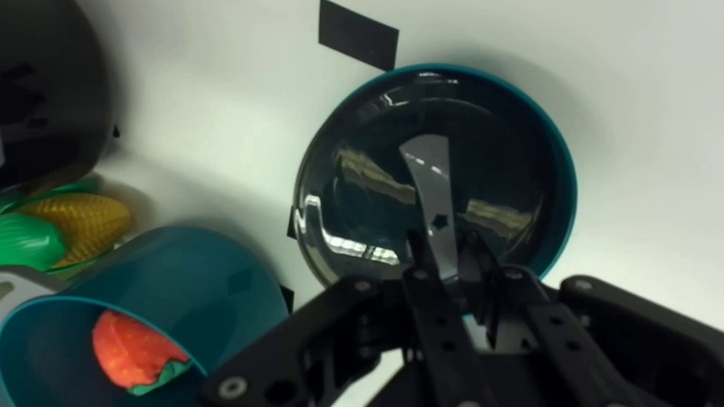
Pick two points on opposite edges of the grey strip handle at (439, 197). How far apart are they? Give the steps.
Real span ≈ 4.8 cm
Edge pixels: (420, 135), (457, 252)
Span in the image = √((457 - 420)² + (252 - 135)²) = 123 px
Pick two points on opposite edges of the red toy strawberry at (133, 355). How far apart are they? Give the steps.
Real span ≈ 4.9 cm
Edge pixels: (94, 328), (170, 381)
Span in the image = √((170 - 94)² + (381 - 328)²) = 93 px
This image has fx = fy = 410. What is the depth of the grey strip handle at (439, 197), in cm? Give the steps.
Depth = focal length · real span / span in the image = 410 · 4.8 / 123 = 16.0 cm
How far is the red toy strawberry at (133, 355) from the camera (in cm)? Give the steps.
Depth = focal length · real span / span in the image = 410 · 4.9 / 93 = 21.6 cm
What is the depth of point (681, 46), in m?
0.158
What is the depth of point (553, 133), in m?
0.151
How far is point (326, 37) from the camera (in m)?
0.181
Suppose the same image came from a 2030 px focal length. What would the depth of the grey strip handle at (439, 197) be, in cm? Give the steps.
Depth = focal length · real span / span in the image = 2030 · 4.8 / 123 = 79.2 cm
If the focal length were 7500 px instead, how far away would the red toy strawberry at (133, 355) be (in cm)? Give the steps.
Depth = focal length · real span / span in the image = 7500 · 4.9 / 93 = 395.2 cm
